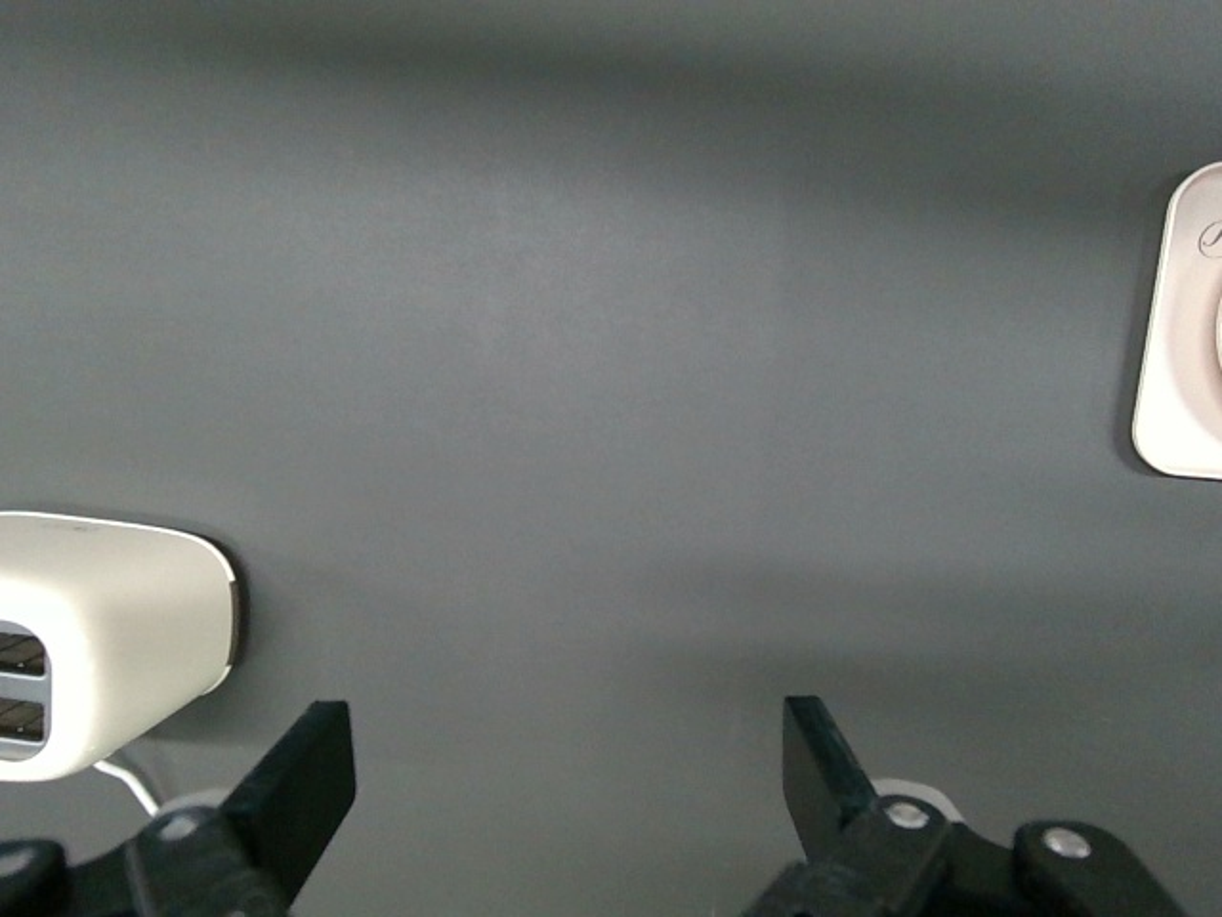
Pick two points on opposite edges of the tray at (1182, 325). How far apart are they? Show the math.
Real span ≈ 20.5 cm
Edge pixels: (1176, 191), (1176, 476)
Span in pixels = 476 - 191 = 285 px
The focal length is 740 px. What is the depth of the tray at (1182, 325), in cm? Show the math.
Distance from the camera = focal length * real span / span in pixels = 740 * 20.5 / 285 = 53.2 cm
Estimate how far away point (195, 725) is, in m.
0.616
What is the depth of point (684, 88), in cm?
53.6
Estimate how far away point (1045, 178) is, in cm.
52.9
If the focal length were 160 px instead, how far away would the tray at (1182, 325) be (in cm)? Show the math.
Distance from the camera = focal length * real span / span in pixels = 160 * 20.5 / 285 = 11.5 cm
